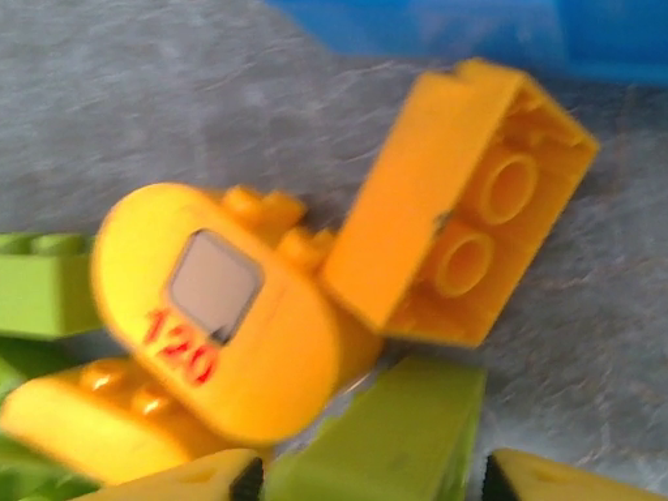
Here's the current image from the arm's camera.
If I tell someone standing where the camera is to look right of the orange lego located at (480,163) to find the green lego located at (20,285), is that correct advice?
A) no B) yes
A) no
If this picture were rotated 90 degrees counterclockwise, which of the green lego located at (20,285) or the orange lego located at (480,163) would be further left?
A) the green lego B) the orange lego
B) the orange lego
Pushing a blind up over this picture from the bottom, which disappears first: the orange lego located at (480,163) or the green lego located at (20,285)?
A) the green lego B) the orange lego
A) the green lego
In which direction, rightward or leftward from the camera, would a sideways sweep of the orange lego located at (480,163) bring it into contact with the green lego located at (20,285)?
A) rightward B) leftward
B) leftward
